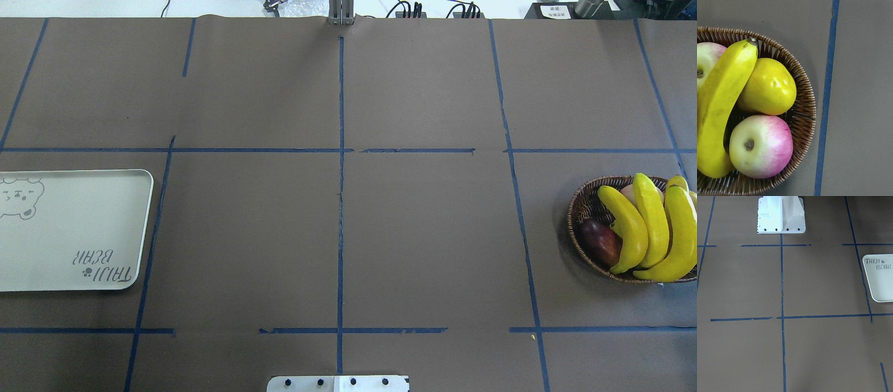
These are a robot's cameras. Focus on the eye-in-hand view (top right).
Before the grasp: does the round yellow fruit at <768, 86> fit within a 5.6 inches grip aperture?
yes

So how far away from us is the round yellow fruit at <768, 86> in this picture (inches)? Round it. Write numbers in words.
eleven inches

